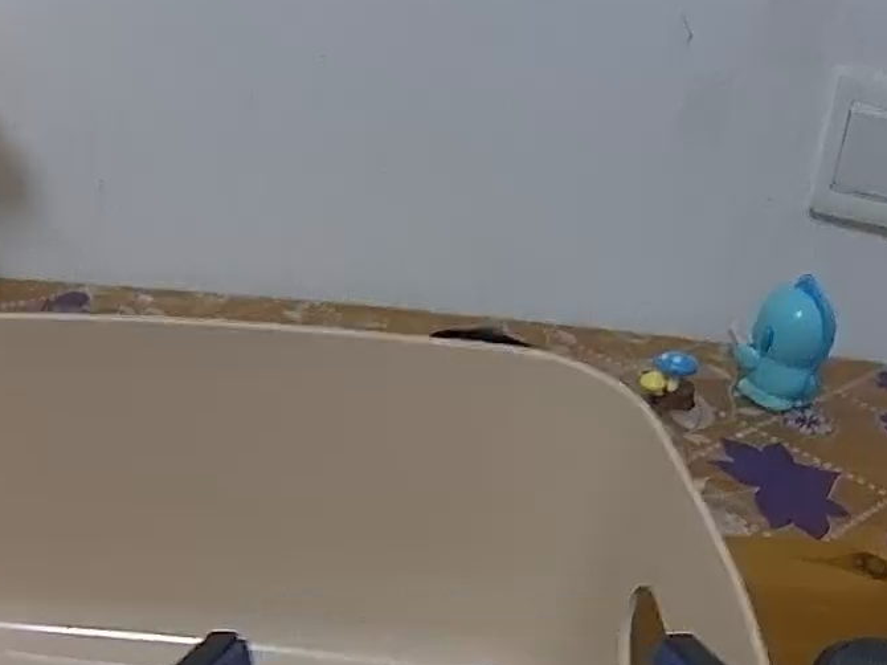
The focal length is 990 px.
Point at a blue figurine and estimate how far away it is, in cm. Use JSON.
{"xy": [791, 335], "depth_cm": 50.1}
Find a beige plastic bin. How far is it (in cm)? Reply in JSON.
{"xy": [11, 509], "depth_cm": 30.3}
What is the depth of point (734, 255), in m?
0.572
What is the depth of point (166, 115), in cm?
53.5
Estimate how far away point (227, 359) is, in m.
0.285
